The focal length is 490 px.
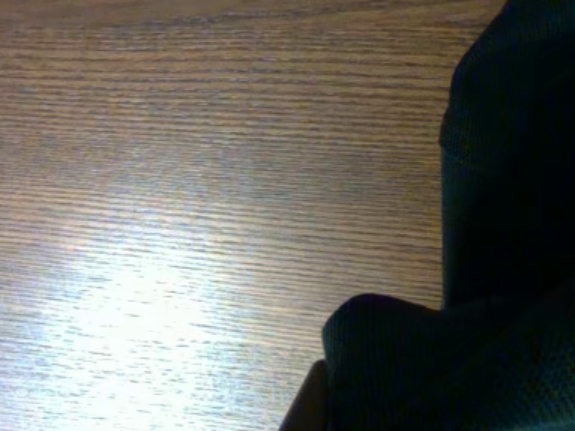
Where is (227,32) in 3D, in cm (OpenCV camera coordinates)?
(-1.6, -5.0, 13.6)

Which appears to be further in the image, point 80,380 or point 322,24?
point 80,380

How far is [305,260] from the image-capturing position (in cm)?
15.2

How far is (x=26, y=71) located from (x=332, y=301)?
0.387 feet

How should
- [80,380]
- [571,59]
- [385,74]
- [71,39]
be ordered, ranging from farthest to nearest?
[80,380], [71,39], [385,74], [571,59]

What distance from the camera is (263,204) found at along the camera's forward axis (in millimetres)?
150

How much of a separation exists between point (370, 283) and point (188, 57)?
0.277 feet

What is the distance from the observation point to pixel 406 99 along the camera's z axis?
0.127 meters

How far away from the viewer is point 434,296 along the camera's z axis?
0.143m

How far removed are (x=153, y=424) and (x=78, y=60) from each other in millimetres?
135

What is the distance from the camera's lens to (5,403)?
0.218m

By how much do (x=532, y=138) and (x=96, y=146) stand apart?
0.422ft

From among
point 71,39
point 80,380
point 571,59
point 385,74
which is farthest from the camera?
point 80,380

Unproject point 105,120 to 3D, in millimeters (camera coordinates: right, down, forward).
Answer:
(-55, -29, 157)

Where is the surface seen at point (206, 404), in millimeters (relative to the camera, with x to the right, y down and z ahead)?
(-29, 70, 185)

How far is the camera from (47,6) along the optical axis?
0.150m

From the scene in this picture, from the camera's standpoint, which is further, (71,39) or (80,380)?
(80,380)

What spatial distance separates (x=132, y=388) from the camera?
193 mm

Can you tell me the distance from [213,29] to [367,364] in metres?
0.099

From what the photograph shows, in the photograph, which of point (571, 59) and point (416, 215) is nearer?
point (571, 59)

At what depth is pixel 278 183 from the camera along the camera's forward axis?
146 millimetres

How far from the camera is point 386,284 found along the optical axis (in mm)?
146
